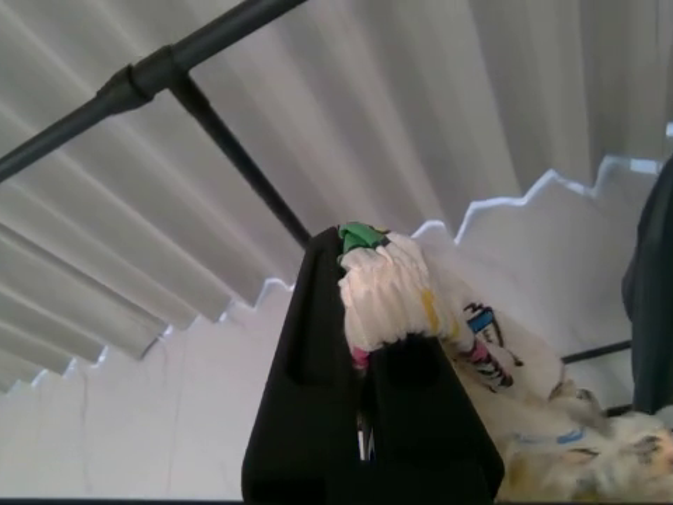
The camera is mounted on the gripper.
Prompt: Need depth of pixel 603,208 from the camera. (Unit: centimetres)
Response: ~134.6 cm.

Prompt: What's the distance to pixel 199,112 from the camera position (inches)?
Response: ~17.5 in.

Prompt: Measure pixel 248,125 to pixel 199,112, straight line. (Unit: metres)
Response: ~0.778 m.

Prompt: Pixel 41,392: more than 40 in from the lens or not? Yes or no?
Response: Yes.

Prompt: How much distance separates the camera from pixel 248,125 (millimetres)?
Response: ~1190 mm.

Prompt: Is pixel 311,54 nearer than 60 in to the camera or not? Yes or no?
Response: Yes.

